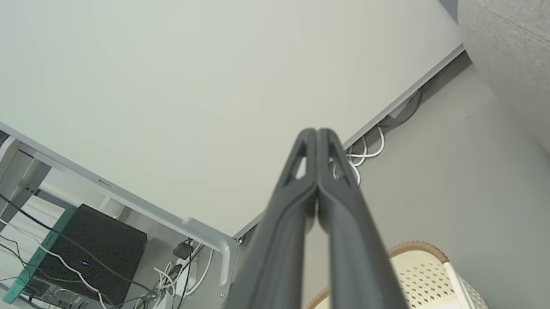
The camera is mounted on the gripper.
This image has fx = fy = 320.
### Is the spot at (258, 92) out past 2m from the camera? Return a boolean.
false

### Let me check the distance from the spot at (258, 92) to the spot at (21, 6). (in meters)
0.520m

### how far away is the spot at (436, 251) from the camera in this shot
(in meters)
0.405m

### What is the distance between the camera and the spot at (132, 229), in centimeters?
236.7cm

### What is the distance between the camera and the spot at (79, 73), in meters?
0.770m

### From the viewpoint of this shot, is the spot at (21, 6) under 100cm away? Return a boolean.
true

